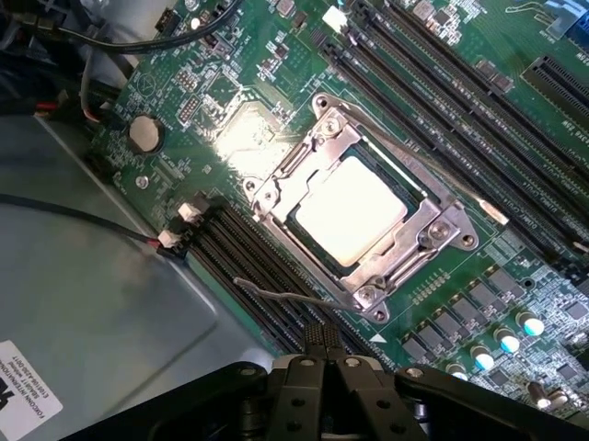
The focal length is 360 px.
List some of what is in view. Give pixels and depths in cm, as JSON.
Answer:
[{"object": "green motherboard", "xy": [552, 302], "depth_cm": 16.0}, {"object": "cpu", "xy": [350, 210], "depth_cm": 17.3}]

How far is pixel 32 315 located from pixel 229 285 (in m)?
0.094

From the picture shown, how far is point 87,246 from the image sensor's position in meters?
0.176

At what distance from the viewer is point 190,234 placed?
198 millimetres

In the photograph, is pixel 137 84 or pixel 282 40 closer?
pixel 282 40

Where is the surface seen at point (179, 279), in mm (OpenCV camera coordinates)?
(-65, 31, 206)

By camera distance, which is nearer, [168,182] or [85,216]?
[85,216]

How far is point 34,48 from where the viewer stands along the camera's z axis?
0.718 feet

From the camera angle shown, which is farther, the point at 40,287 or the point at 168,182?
the point at 168,182

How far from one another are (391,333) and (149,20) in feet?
0.739

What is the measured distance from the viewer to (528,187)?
0.156 m

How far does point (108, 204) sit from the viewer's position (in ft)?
0.691

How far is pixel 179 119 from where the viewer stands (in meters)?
0.203

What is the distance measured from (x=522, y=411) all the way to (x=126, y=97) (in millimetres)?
230

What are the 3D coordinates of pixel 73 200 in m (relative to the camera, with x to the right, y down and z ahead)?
(-0.118, -0.013, 0.192)

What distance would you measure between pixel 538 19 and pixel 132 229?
22.1 centimetres

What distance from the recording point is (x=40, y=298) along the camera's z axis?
5.53 inches

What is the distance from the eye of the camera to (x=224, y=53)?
187 millimetres
